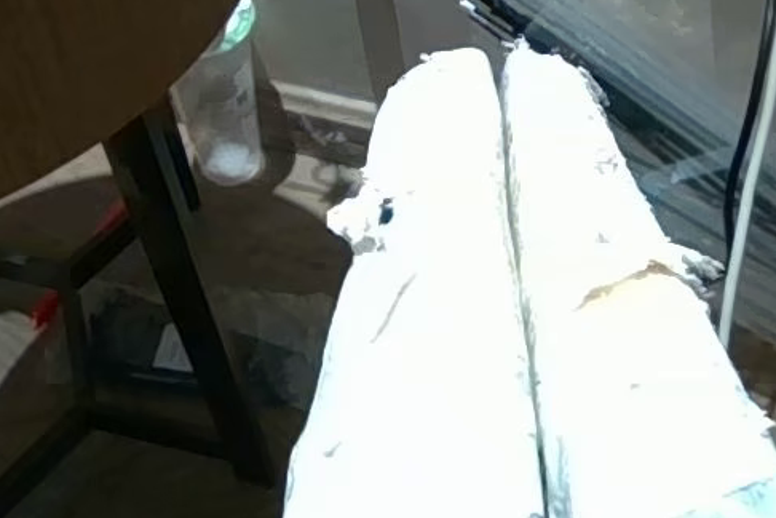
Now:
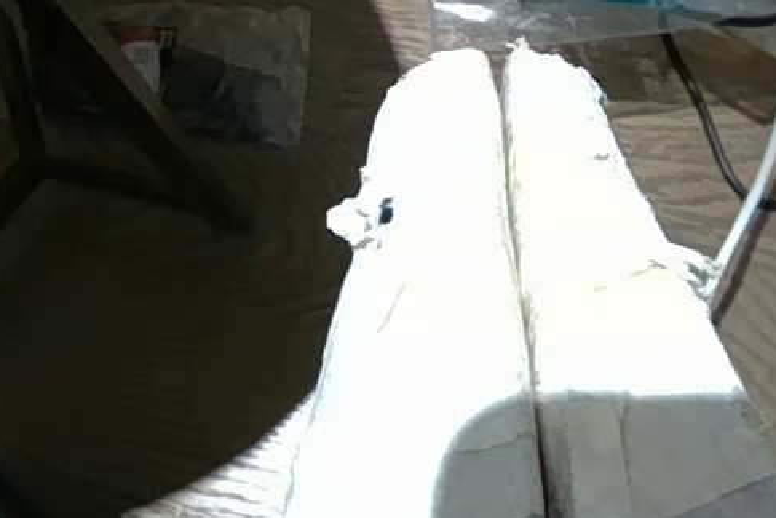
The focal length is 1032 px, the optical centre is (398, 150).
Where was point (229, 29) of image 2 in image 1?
[263, 312]
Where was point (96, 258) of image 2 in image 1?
[130, 507]
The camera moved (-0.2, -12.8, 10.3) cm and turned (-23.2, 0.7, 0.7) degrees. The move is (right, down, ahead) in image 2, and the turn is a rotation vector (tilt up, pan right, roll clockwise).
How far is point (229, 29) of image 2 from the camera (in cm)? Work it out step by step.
Match in image 1: (263, 312)
Lens distortion: small
Without the rotation = (263, 312) rotated by (23.2, -0.7, -0.7) degrees = (247, -111)
Disparity in y = -111 − 29 = -140 px
Pixels from centre = -111 − 150 = -261 px
Depth = (focal length × move down − pixels from centre × move ahead) / disparity = (1032 × (-12.8) − (-261) × 10.3) / (-140) = (-13209.6 − (-2688.3)) / (-140) = -10521.3 / (-140) = 75.2 cm
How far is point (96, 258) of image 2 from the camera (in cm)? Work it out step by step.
Match in image 1: (130, 507)
Lens distortion: small
Without the rotation = (130, 507) rotated by (23.2, -0.7, -0.7) degrees = (133, 79)
Disparity in y = 79 − 258 = -179 px
Pixels from centre = 79 − 150 = -71 px
Depth = (focal length × move down − pixels from centre × move ahead) / disparity = (1032 × (-12.8) − (-71) × 10.3) / (-179) = (-13209.6 − (-731.3)) / (-179) = -12478.3 / (-179) = 69.7 cm
